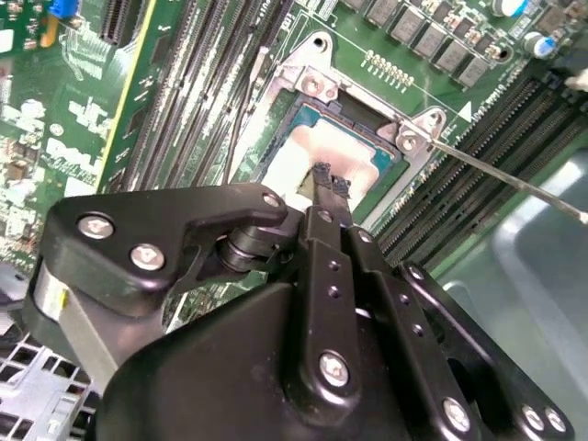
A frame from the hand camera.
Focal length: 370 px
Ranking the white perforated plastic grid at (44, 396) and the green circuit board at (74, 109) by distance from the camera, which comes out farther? white perforated plastic grid
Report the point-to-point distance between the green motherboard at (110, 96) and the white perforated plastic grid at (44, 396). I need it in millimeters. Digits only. 196
